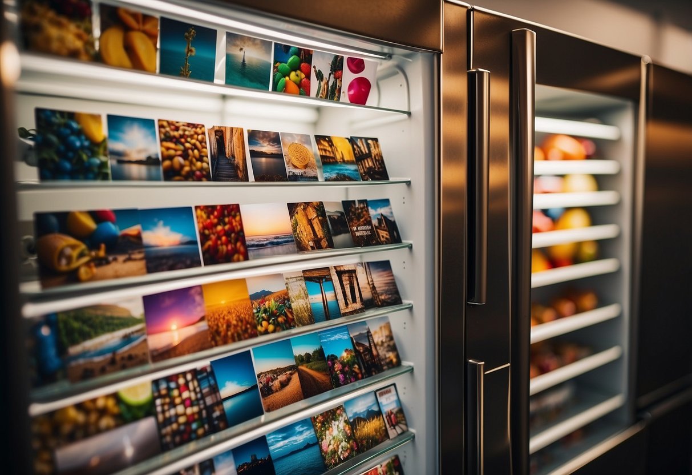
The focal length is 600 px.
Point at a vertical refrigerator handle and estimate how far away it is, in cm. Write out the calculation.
Position in the image: (479, 184)
Edge pixels: (477, 304), (479, 69)
Span in the image = √((479 - 477)² + (304 - 69)²) = 235 px
Actual span ≈ 44.5 cm
Depth = focal length · actual span / span in the image = 600 · 44.5 / 235 = 113.6 cm
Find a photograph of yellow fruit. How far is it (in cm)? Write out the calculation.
Position in the image: (128, 39)
Edge pixels: (102, 5), (153, 72)
Span in the image = √((153 - 102)² + (72 - 5)²) = 84 px
Actual span ≈ 12.5 cm
Depth = focal length · actual span / span in the image = 600 · 12.5 / 84 = 89.3 cm
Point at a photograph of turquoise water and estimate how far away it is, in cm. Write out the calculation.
Position in the image: (186, 52)
Edge pixels: (161, 23), (213, 76)
Span in the image = √((213 - 161)² + (76 - 23)²) = 74 px
Actual span ≈ 11.7 cm
Depth = focal length · actual span / span in the image = 600 · 11.7 / 74 = 94.9 cm
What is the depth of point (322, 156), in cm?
113.6
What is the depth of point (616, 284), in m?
1.589
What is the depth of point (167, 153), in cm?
94.1
